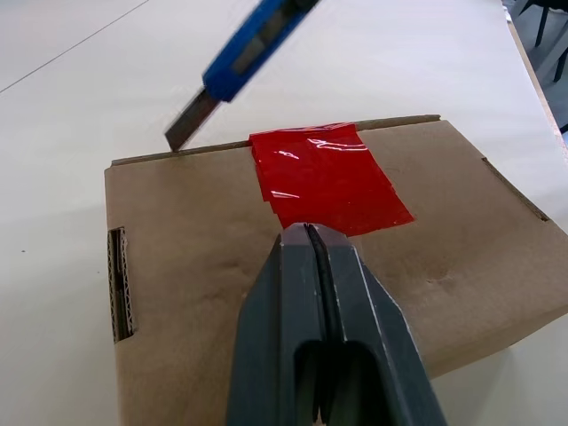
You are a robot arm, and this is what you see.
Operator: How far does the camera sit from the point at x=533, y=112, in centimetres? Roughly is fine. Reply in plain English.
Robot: Along the camera's viewing axis, the point at x=533, y=112 is 28 centimetres out.
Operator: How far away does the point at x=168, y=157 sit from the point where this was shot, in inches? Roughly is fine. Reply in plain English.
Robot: Seen from the camera, the point at x=168, y=157 lies at a depth of 5 inches.
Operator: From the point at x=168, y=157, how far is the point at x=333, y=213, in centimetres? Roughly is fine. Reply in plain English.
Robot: From the point at x=168, y=157 to the point at x=333, y=213 it is 7 centimetres.
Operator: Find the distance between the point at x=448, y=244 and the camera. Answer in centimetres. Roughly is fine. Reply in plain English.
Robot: From where the picture was taken, the point at x=448, y=244 is about 11 centimetres away.
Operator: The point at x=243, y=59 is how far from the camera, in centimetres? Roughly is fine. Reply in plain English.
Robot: In this image, the depth of the point at x=243, y=59 is roughly 11 centimetres.
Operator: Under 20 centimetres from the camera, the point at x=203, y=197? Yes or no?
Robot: Yes.
